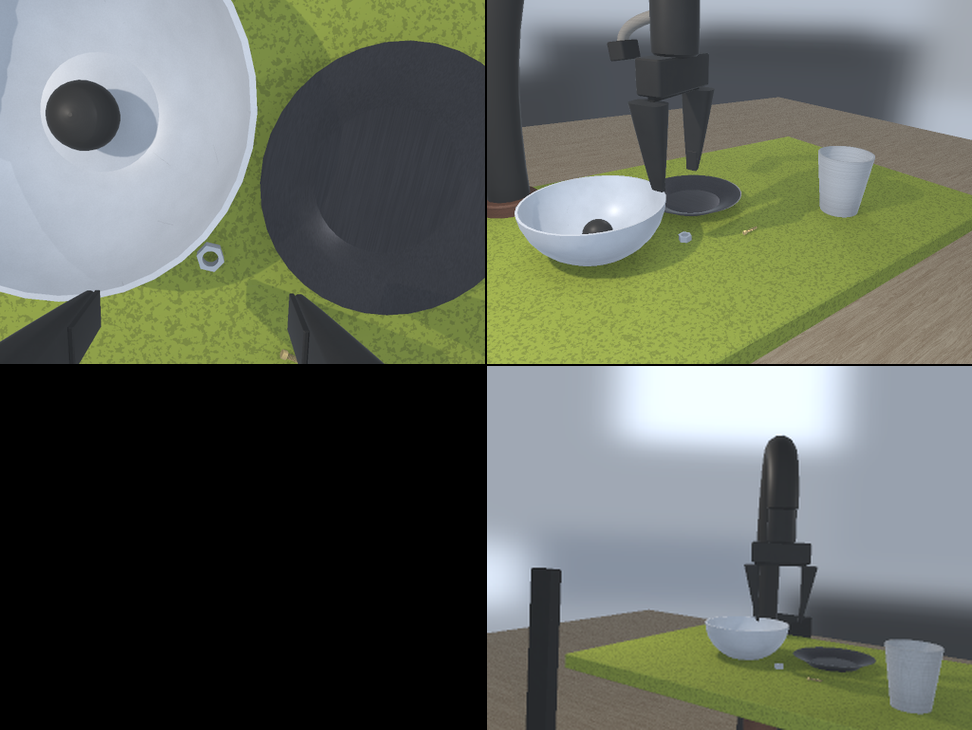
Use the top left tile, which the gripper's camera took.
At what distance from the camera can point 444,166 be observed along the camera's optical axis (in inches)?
9.60

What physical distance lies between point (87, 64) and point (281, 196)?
0.471 feet

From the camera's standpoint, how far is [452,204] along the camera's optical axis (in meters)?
0.248

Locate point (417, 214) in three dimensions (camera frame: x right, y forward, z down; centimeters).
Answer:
(11.5, 24.7, 2.1)

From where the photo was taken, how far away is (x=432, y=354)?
0.267 metres

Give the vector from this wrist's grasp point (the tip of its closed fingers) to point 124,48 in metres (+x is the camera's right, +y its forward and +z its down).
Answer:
(-0.051, 0.066, -0.134)

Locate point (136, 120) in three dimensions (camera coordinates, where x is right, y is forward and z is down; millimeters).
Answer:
(-67, 227, -38)

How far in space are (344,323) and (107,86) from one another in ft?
0.734

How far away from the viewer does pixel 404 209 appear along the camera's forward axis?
246 millimetres

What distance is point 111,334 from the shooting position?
0.820 feet

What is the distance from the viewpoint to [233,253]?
0.247 metres

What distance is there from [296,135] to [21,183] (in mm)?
169

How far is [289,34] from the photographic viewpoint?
0.754 feet

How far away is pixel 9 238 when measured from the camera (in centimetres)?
19.6

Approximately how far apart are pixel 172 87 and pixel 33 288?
13.4 cm

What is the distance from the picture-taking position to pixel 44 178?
0.732 feet

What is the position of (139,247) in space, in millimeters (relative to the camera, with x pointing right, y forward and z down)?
(-57, 201, 36)

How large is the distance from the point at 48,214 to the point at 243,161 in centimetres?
12.9

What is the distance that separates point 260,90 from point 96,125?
10.2cm
